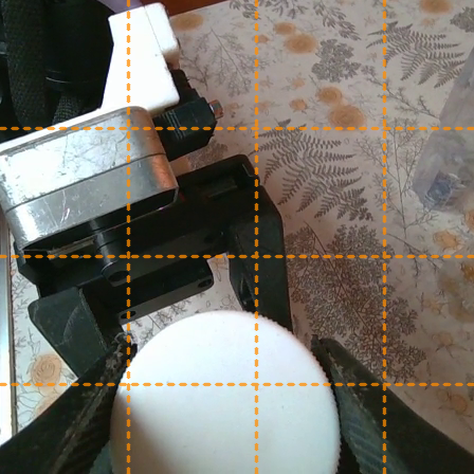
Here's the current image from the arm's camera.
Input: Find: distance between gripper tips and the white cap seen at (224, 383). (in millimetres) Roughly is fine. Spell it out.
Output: Twenty-four millimetres
